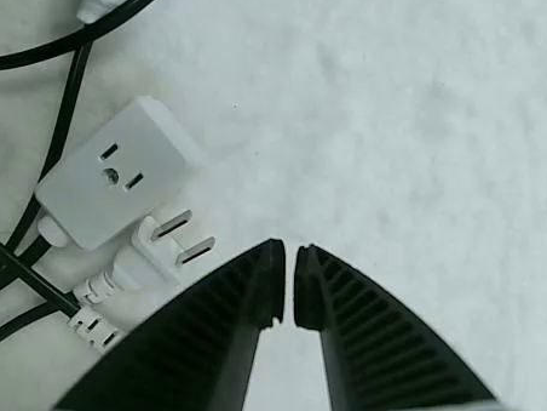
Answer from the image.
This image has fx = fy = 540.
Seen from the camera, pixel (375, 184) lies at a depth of 19.3 centimeters.
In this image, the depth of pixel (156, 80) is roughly 19.4 centimeters.
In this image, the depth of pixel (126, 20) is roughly 17.8 centimeters.
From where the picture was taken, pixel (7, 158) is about 19.9 centimeters away.
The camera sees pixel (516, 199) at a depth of 19.1 centimeters.
